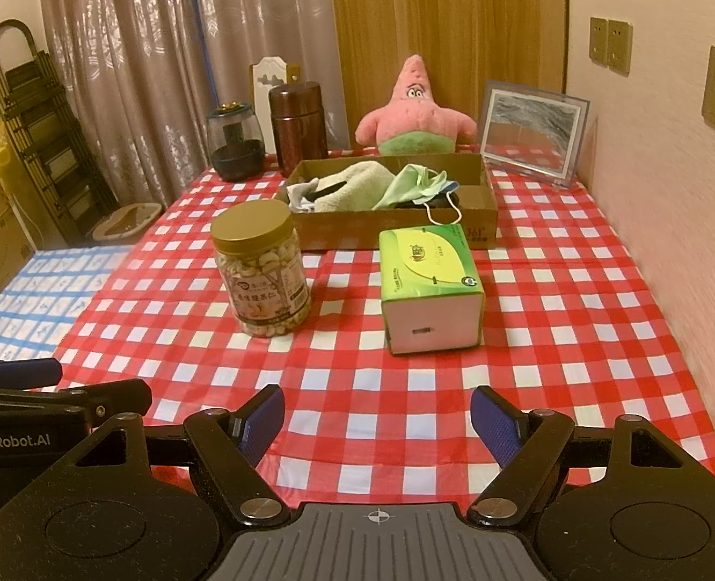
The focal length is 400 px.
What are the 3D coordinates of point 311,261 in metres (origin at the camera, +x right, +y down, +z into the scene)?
(-0.067, -0.042, 0.580)

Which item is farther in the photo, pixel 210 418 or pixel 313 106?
pixel 313 106

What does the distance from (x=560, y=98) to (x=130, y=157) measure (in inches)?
85.96

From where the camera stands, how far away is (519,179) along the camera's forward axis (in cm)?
71.3

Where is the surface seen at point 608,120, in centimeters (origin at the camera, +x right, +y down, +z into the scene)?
(42.7, -29.7, 54.6)

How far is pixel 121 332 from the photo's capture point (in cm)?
49.9

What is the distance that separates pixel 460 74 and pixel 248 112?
1.525ft

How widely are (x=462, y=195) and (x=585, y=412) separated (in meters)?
0.457

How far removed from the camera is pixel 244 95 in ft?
5.452

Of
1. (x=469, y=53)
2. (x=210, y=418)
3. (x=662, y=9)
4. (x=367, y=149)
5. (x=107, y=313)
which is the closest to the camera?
(x=210, y=418)

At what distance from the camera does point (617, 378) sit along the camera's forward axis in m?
0.347

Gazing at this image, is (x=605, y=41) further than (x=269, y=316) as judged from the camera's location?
Yes

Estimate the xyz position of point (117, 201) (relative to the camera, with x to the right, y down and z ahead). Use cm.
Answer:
(-152.4, -56.4, 216.6)

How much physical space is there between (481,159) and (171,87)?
1682 millimetres

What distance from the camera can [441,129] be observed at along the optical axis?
0.723 metres

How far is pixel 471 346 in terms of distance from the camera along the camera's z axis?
16.28 inches

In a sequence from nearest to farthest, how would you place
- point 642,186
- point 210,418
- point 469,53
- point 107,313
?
point 210,418, point 642,186, point 107,313, point 469,53

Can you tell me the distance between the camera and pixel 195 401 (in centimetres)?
40.1

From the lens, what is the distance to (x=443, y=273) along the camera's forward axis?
38.4 cm

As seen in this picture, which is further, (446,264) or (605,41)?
(605,41)

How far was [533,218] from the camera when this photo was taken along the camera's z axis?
602mm

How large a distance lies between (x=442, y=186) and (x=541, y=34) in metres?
0.508

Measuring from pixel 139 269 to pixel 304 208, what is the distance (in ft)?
1.009
